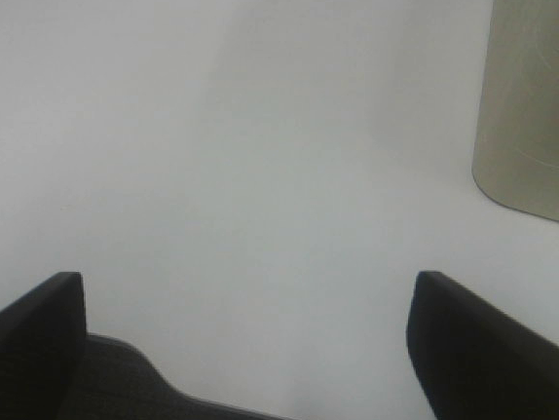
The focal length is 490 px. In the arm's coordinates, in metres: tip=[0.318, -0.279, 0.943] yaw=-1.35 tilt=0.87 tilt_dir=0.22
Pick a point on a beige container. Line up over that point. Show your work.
Beige container: at (520, 91)
Spot straight below the gripper: (238, 397)
Error right in the picture ~ 0.191 m
Error up in the picture ~ 0.183 m
Picture right, in the arm's axes = (cos(yaw), sin(yaw)) = (cos(-1.35), sin(-1.35)) = (0.219, -0.976)
Picture up, in the arm's axes = (-sin(yaw), cos(yaw)) = (0.976, 0.219)
Move = error right * picture right + error up * picture up = 0.191 * (0.219, -0.976) + 0.183 * (0.976, 0.219) = (0.220, -0.146) m
New position = tip + move = (0.318, -0.279) + (0.220, -0.146) = (0.538, -0.425) m
Length of the move = sqrt(0.220**2 + (-0.146)**2) = 0.264 m
Lined up already (within 0.02 m)? 0.264 >= 0.02, so no
